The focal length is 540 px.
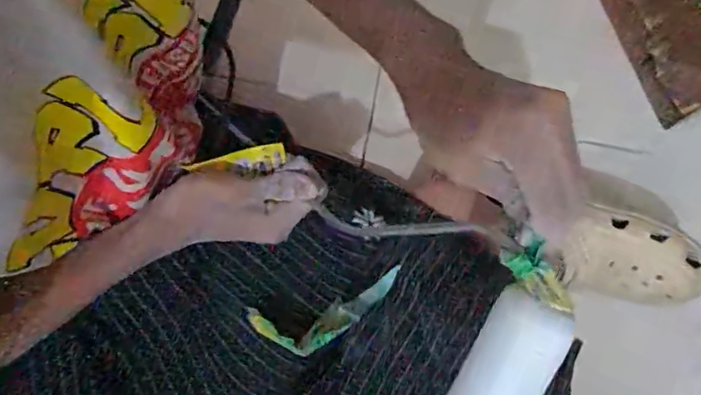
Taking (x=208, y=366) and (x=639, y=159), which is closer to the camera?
(x=208, y=366)

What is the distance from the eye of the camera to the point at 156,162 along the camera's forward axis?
38.1 centimetres

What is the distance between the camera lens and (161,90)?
0.396 metres

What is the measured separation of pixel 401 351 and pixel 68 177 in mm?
279

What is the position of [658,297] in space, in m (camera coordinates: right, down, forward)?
(0.283, 0.091, 0.498)

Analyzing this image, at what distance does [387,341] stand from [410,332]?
0.065 feet

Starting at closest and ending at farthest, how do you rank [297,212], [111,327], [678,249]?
[297,212] < [111,327] < [678,249]

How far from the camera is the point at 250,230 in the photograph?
39.4cm

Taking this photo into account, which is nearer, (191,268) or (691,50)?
(191,268)

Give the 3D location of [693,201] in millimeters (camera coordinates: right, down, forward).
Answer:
(395, 4, 624)

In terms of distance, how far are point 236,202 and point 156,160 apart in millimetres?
62

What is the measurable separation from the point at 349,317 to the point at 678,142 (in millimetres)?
463

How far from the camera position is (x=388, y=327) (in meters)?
0.448

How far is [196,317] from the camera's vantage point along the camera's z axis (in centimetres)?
44.0

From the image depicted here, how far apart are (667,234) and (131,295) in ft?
1.503

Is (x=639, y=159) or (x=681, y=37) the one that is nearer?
(x=681, y=37)

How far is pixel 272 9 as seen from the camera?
21.87 inches

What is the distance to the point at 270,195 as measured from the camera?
14.85 inches

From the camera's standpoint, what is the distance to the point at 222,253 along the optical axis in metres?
0.455

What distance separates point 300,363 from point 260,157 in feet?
0.570

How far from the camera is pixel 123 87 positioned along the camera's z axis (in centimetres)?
31.4

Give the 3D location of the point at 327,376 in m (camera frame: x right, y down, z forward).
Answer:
(-0.019, 0.145, 0.441)

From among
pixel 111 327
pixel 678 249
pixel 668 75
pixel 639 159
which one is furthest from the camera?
pixel 639 159
